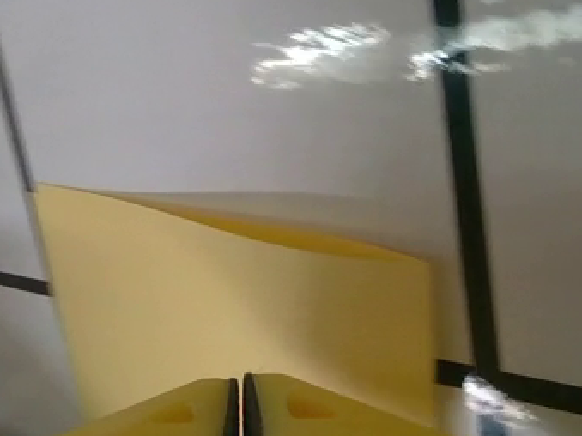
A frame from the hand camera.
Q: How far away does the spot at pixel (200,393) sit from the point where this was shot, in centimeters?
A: 8.4
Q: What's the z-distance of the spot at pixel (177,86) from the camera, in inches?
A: 4.4
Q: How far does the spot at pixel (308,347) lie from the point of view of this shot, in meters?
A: 0.113
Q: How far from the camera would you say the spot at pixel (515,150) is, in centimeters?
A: 8.3
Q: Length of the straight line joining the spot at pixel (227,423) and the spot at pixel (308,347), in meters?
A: 0.039
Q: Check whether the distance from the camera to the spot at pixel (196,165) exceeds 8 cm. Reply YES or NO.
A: YES
